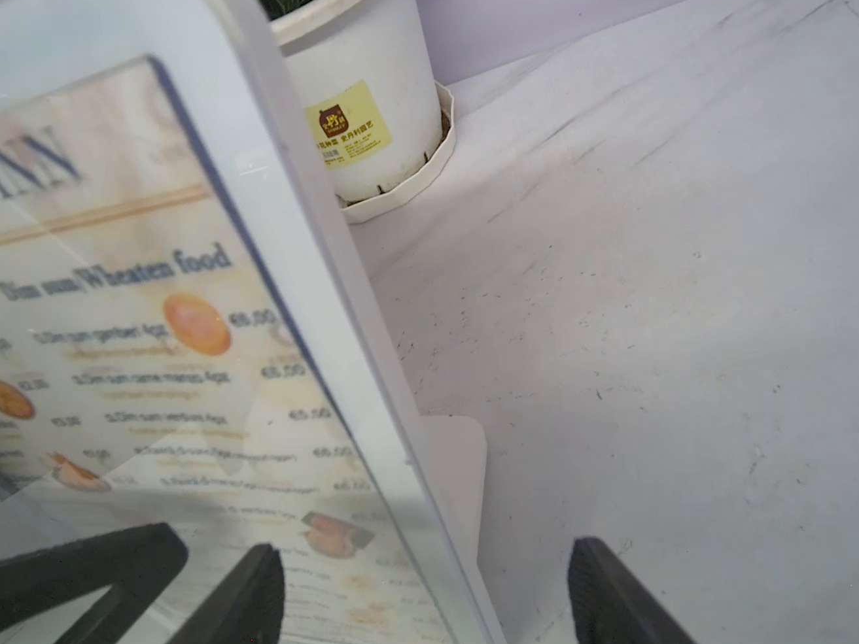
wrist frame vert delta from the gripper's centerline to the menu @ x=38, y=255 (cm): up by 6
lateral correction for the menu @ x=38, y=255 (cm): left by 8
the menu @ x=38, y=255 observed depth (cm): 9
